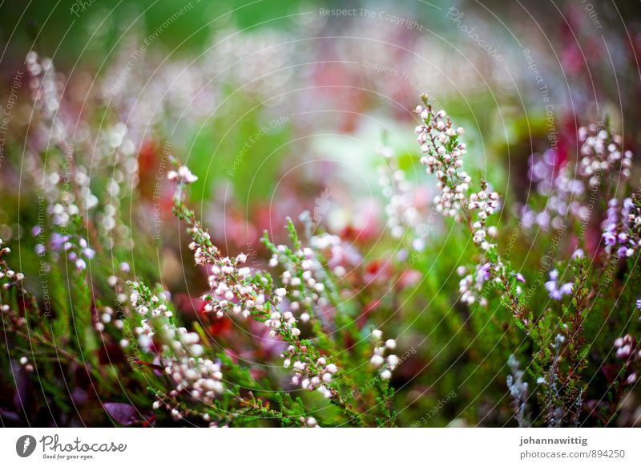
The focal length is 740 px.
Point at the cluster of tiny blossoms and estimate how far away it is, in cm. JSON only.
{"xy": [459, 196], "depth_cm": 29.6}
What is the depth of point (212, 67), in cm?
38.2
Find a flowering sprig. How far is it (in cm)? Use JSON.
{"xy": [255, 299], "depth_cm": 28.9}
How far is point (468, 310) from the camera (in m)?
0.328
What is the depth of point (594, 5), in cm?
36.6
